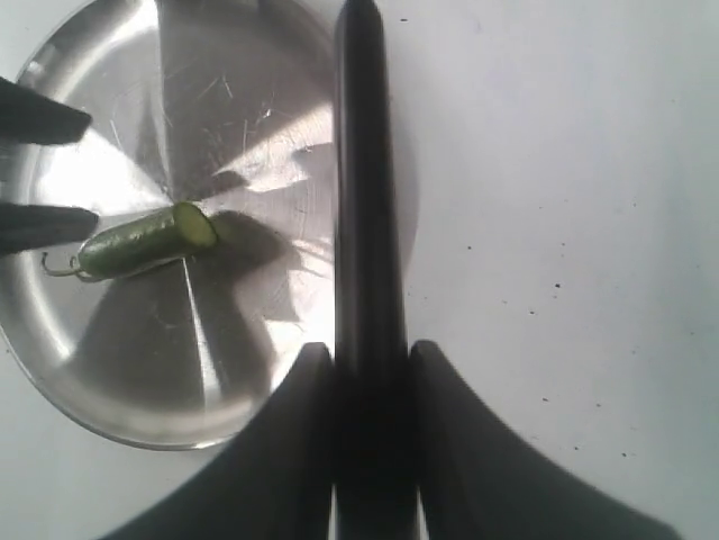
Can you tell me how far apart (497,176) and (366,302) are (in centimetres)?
17.6

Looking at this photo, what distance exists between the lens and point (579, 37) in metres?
0.26

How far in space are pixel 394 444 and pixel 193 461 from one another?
26.7cm

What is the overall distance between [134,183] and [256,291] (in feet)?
0.34

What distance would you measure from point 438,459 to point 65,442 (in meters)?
0.34

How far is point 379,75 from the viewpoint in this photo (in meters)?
0.13

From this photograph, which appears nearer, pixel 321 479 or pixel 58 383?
pixel 321 479

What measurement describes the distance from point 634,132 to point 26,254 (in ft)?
1.17

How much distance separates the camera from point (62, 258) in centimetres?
34.7

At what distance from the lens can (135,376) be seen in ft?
1.06

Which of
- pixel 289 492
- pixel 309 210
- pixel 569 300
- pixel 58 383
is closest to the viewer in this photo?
pixel 289 492

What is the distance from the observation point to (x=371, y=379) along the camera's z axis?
0.10 m

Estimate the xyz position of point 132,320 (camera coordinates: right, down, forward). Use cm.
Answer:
(-13.2, 4.3, 32.6)

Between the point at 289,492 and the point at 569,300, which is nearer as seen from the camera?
the point at 289,492

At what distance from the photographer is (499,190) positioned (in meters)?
0.27

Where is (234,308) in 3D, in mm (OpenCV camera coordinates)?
(-69, 35, 307)

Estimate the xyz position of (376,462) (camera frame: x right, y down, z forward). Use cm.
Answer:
(0.3, 3.9, 10.0)

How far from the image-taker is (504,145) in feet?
0.88

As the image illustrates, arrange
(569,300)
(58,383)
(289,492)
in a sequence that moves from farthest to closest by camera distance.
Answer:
(58,383)
(569,300)
(289,492)

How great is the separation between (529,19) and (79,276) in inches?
11.39

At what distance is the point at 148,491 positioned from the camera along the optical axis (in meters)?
0.32

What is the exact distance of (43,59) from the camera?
36.2 centimetres

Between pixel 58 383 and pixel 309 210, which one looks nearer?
pixel 309 210
